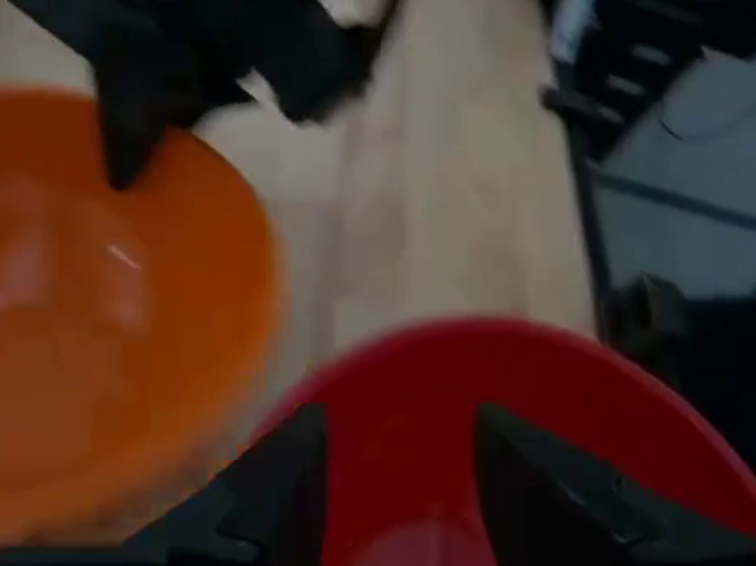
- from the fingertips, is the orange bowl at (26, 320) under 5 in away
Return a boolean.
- false
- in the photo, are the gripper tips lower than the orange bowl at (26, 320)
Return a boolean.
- true
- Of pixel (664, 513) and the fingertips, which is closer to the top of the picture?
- the fingertips
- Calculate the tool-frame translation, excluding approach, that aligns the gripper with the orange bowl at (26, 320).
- left: 7.1 in, then down: 1.6 in
